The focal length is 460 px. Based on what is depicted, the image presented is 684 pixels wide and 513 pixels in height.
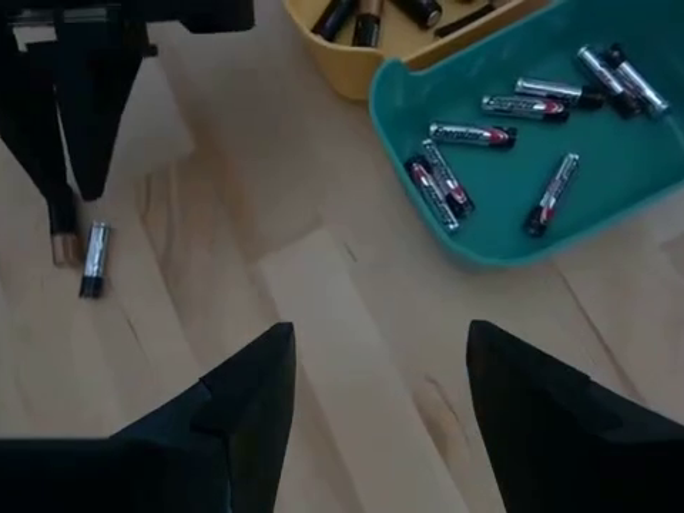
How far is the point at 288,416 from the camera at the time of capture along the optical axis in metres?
0.093

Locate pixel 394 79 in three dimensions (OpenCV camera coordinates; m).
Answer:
(0.023, -0.078, 0.206)

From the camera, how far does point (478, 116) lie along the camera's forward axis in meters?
0.246

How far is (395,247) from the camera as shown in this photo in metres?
0.238

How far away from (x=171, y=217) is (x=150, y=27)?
0.130 metres

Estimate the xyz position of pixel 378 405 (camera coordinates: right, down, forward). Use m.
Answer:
(0.017, 0.071, 0.221)

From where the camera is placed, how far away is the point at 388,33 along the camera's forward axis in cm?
26.3

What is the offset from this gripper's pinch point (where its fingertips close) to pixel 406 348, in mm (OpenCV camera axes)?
(23, 25, 116)

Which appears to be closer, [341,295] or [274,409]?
[274,409]

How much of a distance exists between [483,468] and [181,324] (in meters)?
0.164

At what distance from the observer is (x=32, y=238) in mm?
267

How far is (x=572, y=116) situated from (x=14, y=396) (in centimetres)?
33.1

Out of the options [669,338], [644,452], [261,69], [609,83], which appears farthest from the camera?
[261,69]

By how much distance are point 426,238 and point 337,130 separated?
0.079m

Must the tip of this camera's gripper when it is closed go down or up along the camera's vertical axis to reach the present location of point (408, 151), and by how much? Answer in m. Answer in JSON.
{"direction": "up", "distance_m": 0.073}

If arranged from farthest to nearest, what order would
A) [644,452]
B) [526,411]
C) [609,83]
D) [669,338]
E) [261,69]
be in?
[261,69]
[609,83]
[669,338]
[526,411]
[644,452]

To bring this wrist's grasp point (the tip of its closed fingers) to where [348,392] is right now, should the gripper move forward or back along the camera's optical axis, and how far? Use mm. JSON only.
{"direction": "forward", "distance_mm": 115}

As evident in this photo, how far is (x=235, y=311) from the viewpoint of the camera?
241mm

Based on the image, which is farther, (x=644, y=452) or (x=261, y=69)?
(x=261, y=69)

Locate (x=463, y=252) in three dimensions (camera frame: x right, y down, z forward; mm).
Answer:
(46, -1, 177)

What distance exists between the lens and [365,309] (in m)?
0.232

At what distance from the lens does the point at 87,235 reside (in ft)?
0.863

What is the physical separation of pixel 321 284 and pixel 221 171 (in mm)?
87

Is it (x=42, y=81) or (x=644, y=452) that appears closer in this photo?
(x=644, y=452)

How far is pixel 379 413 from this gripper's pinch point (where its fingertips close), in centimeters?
12.4

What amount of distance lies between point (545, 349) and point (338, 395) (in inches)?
3.91

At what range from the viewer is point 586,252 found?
22.5 cm
